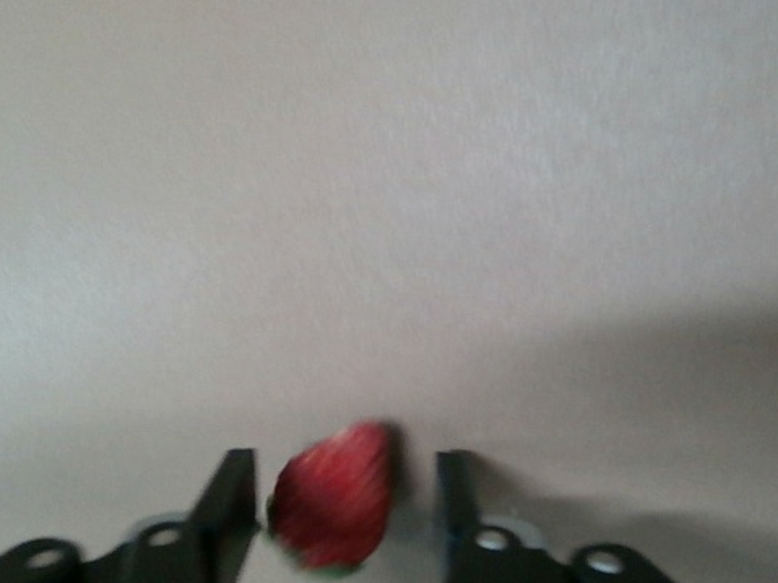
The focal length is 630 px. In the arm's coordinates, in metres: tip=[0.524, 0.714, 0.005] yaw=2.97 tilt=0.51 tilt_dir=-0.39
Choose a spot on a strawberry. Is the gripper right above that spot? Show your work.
Strawberry: at (332, 494)
Spot straight below the gripper: (347, 486)
Offset right in the picture ≈ 0.005 m (measured in the arm's xy plane; from this camera angle, the point appears left of the landing spot)
Offset up in the picture ≈ 0.003 m
Picture right, in the arm's axes = (cos(yaw), sin(yaw)) = (cos(2.97), sin(2.97)) = (-0.985, 0.171)
Picture up, in the arm's axes = (-sin(yaw), cos(yaw)) = (-0.171, -0.985)
Move = offset right × picture right + offset up × picture up = 0.005 × (-0.985, 0.171) + 0.003 × (-0.171, -0.985) = (-0.005, -0.002) m
New position = tip + move = (0.524, 0.714) + (-0.005, -0.002) = (0.519, 0.712) m
Length of the move = √((-0.005)² + (-0.002)²) = 0.005 m
Lined up (within 0.02 m)? 0.005 < 0.02, so yes
